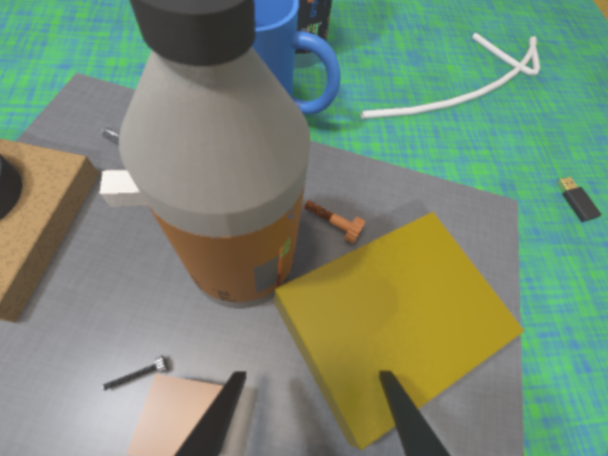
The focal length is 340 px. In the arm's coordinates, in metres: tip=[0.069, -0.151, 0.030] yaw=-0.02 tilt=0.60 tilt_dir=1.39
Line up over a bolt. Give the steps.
Bolt: pixel (139, 373)
Going straight down, the gripper lands at: (302, 382)
Gap right in the image ~ -0.092 m
Gap up in the image ~ 0.004 m
Image right, in the arm's axes = (cos(yaw), sin(yaw)) = (cos(-0.02), sin(-0.02)) = (1.000, -0.020)
Image up, in the arm's axes = (-sin(yaw), cos(yaw)) = (0.020, 1.000)
Move = gap right * image right + gap up * image up = -0.092 * (1.000, -0.020) + 0.004 * (0.020, 1.000) = (-0.092, 0.006) m
Goal = tip + move = (0.069, -0.151) + (-0.092, 0.006) = (-0.023, -0.145) m
Distance to move = sqrt((-0.092)**2 + 0.006**2) = 0.092 m
Already lined up (within 0.02 m)? 0.092 >= 0.02, so no
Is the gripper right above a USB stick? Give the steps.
USB stick: pixel (578, 200)
Going straight down, the gripper lands at: (302, 382)
Gap right in the image ~ 0.239 m
Gap up in the image ~ 0.148 m
Image right, in the arm's axes = (cos(yaw), sin(yaw)) = (cos(-0.02), sin(-0.02)) = (1.000, -0.020)
Image up, in the arm's axes = (-sin(yaw), cos(yaw)) = (0.020, 1.000)
Move = gap right * image right + gap up * image up = 0.239 * (1.000, -0.020) + 0.148 * (0.020, 1.000) = (0.242, 0.143) m
Goal = tip + move = (0.069, -0.151) + (0.242, 0.143) = (0.311, -0.008) m
Distance to move = sqrt(0.242**2 + 0.143**2) = 0.281 m
Lined up (within 0.02 m)? 0.281 >= 0.02, so no
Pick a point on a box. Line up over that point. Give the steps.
Box: pixel (393, 323)
Going straight down, the gripper lands at: (302, 382)
Gap right in the image ~ 0.050 m
Gap up in the image ~ 0.030 m
Image right, in the arm's axes = (cos(yaw), sin(yaw)) = (cos(-0.02), sin(-0.02)) = (1.000, -0.020)
Image up, in the arm's axes = (-sin(yaw), cos(yaw)) = (0.020, 1.000)
Move = gap right * image right + gap up * image up = 0.050 * (1.000, -0.020) + 0.030 * (0.020, 1.000) = (0.051, 0.029) m
Goal = tip + move = (0.069, -0.151) + (0.051, 0.029) = (0.120, -0.122) m
Distance to move = sqrt(0.051**2 + 0.029**2) = 0.059 m
Already lined up (within 0.02 m)? 0.059 >= 0.02, so no
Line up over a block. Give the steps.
Block: pixel (170, 415)
Going straight down, the gripper lands at: (302, 382)
Gap right in the image ~ -0.065 m
Gap up in the image ~ -0.017 m
Image right, in the arm's axes = (cos(yaw), sin(yaw)) = (cos(-0.02), sin(-0.02)) = (1.000, -0.020)
Image up, in the arm's axes = (-sin(yaw), cos(yaw)) = (0.020, 1.000)
Move = gap right * image right + gap up * image up = -0.065 * (1.000, -0.020) + (-0.017) * (0.020, 1.000) = (-0.065, -0.016) m
Goal = tip + move = (0.069, -0.151) + (-0.065, -0.016) = (0.004, -0.167) m
Distance to move = sqrt((-0.065)**2 + (-0.016)**2) = 0.067 m
Already lined up (within 0.02 m)? 0.067 >= 0.02, so no
